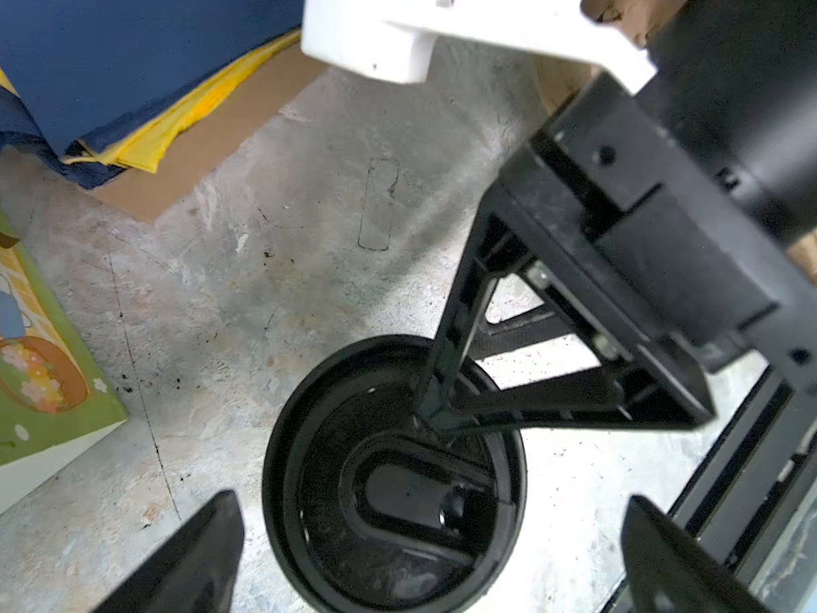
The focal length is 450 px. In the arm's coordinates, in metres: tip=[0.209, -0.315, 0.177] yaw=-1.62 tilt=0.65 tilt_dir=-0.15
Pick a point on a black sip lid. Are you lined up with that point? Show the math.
Black sip lid: pixel (395, 488)
Going straight down, the gripper lands at: (413, 460)
Offset right in the picture ≈ -0.005 m
Offset up in the picture ≈ -0.007 m
Picture right, in the arm's axes = (cos(yaw), sin(yaw)) = (cos(-1.62), sin(-1.62)) = (-0.049, -0.999)
Picture up, in the arm's axes = (-sin(yaw), cos(yaw)) = (0.999, -0.049)
Move = offset right · picture right + offset up · picture up = -0.005 · (-0.049, -0.999) + (-0.007) · (0.999, -0.049) = (-0.007, 0.005) m
New position = tip + move = (0.209, -0.315) + (-0.007, 0.005) = (0.202, -0.310) m
Distance to move = √((-0.007)² + 0.005²) = 0.009 m
Lined up (within 0.02 m)? 0.009 < 0.02, so yes
